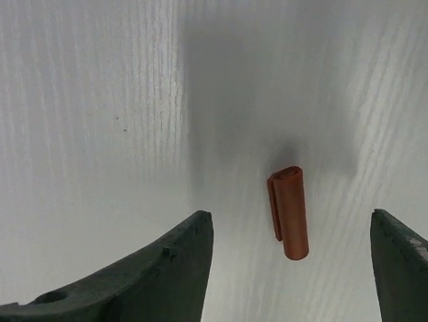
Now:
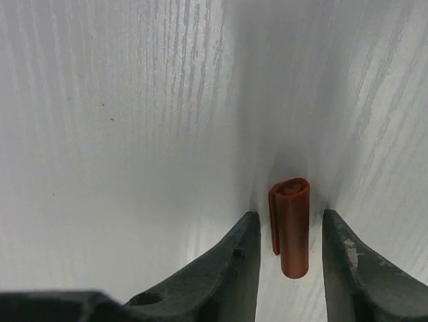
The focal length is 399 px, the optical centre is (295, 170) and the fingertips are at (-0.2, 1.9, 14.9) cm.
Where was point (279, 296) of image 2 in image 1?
[280, 278]
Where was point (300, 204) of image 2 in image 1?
[294, 187]
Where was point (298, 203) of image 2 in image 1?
[293, 186]
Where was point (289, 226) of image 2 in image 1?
[287, 210]
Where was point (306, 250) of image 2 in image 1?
[304, 233]
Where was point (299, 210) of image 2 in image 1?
[294, 193]
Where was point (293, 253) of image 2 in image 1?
[293, 237]
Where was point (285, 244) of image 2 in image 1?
[286, 228]
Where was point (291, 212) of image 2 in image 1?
[287, 195]
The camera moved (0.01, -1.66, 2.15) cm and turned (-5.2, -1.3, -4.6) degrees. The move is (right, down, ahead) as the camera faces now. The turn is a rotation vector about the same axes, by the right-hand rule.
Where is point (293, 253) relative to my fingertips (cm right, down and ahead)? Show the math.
Match in image 1: (293, 237)
Lens distortion: small
Corrected for the turn = (293, 237) rotated by (5.2, 1.3, 4.6) degrees = (298, 200)
Disparity in y = 200 - 253 = -53 px
Pixels from centre = 200 - 170 = 30 px
Depth = (focal length * move down - pixels from centre * move ahead) / disparity = (399 * (-1.66) - 30 * 2.15) / (-53) = (-662.34 - 64.5) / (-53) = -726.84 / (-53) = 13.7 cm
Right of the camera = (x - centre x) * depth / focal length = (293 - 295) * 13.7 / 399 = -0.1 cm
Down from the camera = (y - centre y) * depth / focal length = (253 - 170) * 13.7 / 399 = 2.8 cm
From the fingertips = (right, down, depth) - fingertips = (-0.1, 2.8, 13.7) - (-0.2, 1.9, 14.9) = (0.1, 0.9, -1.2) cm
Between the fingers? yes
